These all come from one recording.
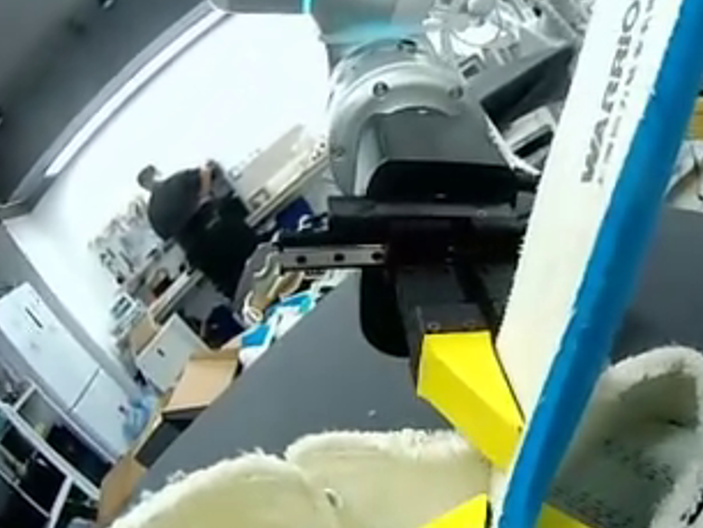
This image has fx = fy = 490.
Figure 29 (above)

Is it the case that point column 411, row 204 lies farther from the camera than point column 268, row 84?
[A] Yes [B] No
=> B
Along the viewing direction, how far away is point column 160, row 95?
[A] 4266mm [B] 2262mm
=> A
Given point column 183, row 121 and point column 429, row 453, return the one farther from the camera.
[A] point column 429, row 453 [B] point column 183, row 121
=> B
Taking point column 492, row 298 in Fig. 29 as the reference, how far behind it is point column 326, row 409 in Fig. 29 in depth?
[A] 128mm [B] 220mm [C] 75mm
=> B
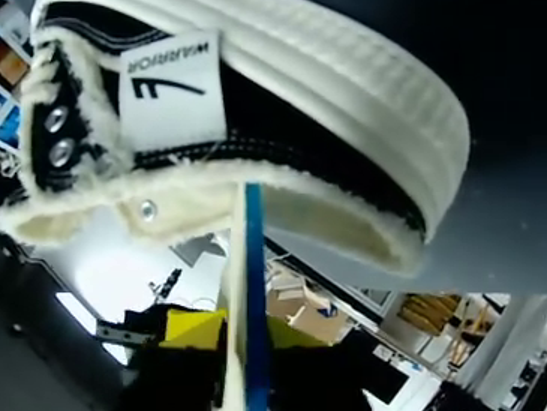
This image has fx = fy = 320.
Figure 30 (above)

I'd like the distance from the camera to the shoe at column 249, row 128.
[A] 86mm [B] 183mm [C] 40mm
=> A
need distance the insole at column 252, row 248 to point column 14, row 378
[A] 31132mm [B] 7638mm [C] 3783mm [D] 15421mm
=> C
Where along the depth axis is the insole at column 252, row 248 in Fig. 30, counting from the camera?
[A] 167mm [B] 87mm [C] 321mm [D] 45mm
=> B
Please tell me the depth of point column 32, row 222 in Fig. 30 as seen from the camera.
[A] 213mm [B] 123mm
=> B
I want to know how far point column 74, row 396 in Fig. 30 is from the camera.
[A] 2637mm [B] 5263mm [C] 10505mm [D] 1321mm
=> A
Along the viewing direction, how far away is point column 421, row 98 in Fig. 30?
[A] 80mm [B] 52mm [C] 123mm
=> A
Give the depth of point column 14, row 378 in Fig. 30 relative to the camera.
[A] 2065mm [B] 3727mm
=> A
